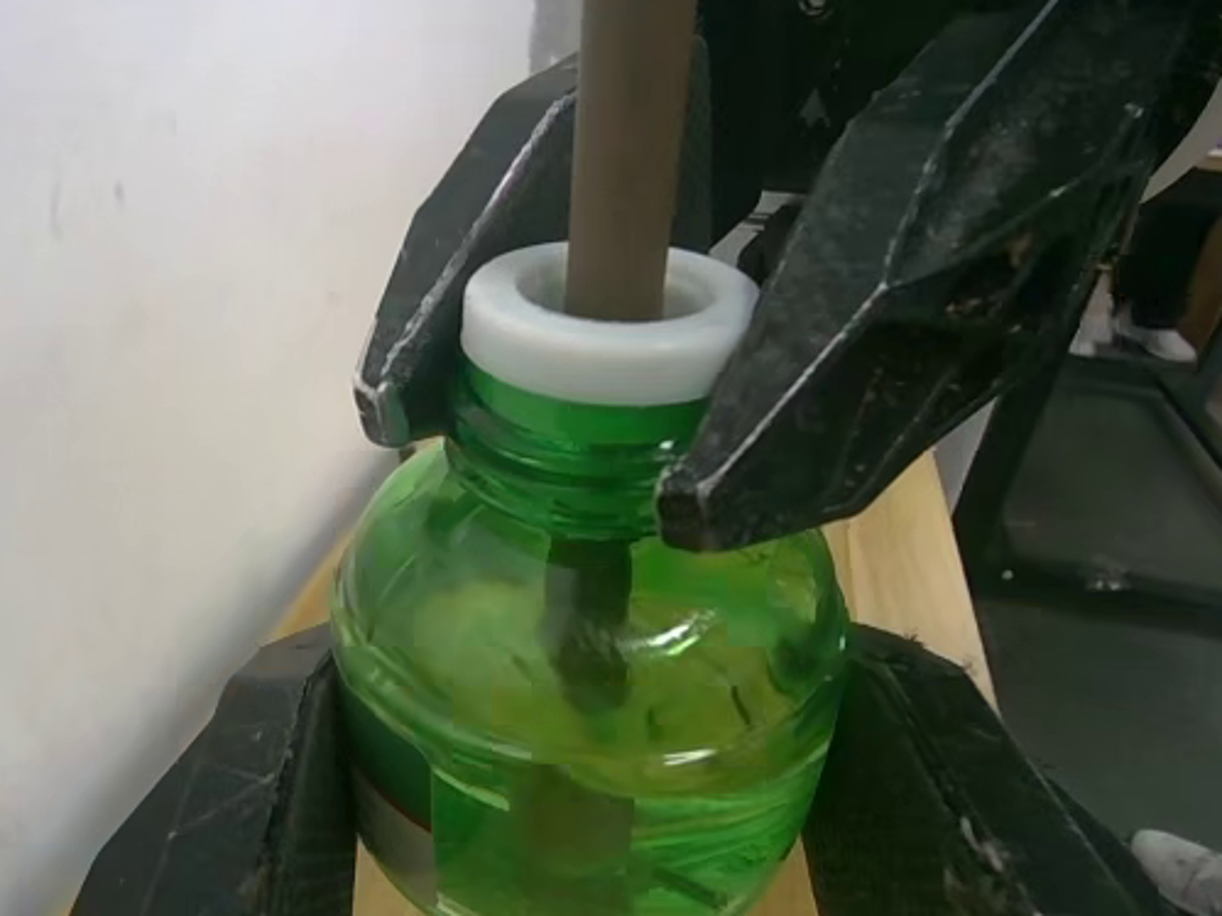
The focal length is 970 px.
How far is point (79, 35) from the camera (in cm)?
25.9
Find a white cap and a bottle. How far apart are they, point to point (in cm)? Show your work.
White cap: at (522, 341), depth ~ 6.2 cm
Bottle: at (586, 775), depth ~ 7.1 cm
Gap across the image ~ 3.0 cm
Depth gap = 7.1 - 6.2 = 0.9 cm
Distance = sqrt(gap across the image**2 + depth gap**2) = sqrt(3.0**2 + 0.9**2) = 3.1 cm
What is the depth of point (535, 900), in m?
0.077
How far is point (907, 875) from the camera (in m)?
0.068
